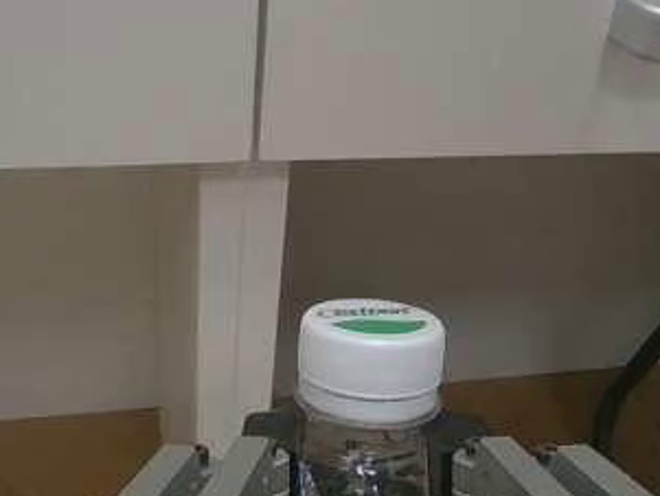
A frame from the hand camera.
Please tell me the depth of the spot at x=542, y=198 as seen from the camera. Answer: 39.6 in
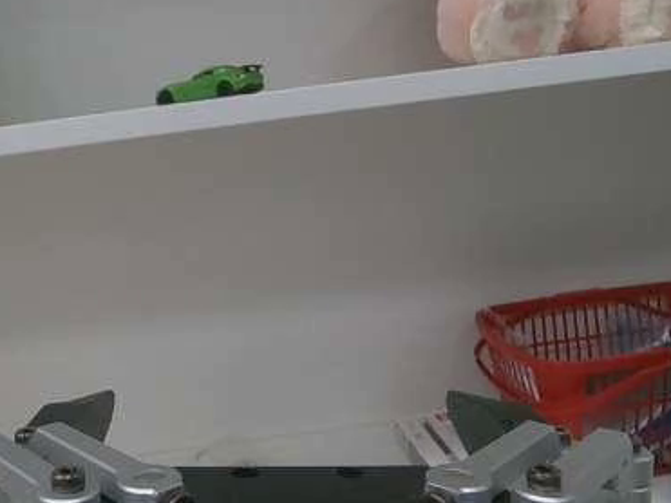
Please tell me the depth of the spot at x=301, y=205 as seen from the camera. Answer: 27.8 in
